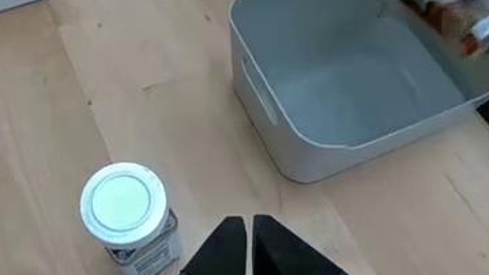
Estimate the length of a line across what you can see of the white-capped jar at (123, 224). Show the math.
Physical span ≈ 4.0 cm
Opposite edges: (101, 242), (165, 194)
Span in the image = √((165 - 101)² + (242 - 194)²) = 80 px
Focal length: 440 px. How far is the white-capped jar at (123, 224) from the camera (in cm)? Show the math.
Distance from the camera = focal length · physical span / span in the image = 440 · 4.0 / 80 = 22.0 cm
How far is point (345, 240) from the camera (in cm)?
32.6
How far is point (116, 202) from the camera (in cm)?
22.5
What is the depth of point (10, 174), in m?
0.346
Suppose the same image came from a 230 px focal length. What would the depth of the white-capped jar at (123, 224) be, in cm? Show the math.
Distance from the camera = focal length · physical span / span in the image = 230 · 4.0 / 80 = 11.5 cm
